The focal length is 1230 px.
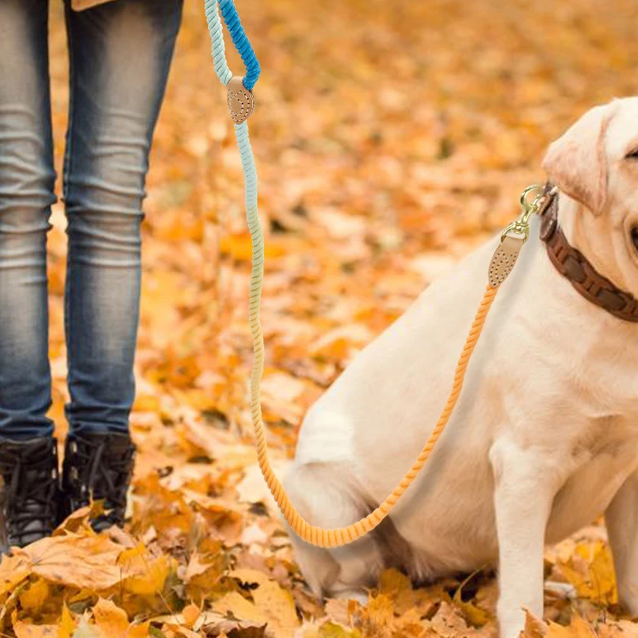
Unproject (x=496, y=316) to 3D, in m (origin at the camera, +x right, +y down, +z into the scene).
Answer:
(0.42, -0.01, 2.86)

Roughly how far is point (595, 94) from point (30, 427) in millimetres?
7886

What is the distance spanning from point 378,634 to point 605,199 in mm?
1107

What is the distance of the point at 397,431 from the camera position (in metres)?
3.07

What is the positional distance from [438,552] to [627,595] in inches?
19.4

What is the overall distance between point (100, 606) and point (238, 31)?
1284 millimetres

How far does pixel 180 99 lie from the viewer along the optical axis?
8.94 metres

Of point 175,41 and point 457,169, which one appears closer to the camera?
point 175,41

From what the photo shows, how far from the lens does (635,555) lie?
10.2 feet

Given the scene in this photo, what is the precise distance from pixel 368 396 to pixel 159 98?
3.03ft

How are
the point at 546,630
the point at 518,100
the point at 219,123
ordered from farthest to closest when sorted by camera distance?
the point at 518,100 → the point at 219,123 → the point at 546,630

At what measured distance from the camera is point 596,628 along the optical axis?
287 centimetres

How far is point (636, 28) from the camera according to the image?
505 inches

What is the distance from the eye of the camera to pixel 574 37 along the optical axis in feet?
39.8

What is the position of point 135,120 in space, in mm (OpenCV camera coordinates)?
(-452, -488, 3021)

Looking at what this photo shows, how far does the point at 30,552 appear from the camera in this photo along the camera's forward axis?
2822 millimetres

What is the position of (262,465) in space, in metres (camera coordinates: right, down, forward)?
(-0.14, 0.36, 3.00)

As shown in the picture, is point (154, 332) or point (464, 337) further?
point (154, 332)

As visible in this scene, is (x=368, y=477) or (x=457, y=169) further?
(x=457, y=169)

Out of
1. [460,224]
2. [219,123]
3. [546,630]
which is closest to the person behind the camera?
[546,630]

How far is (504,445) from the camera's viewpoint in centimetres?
283

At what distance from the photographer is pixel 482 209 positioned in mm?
7156

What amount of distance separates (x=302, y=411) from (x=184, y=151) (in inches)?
136
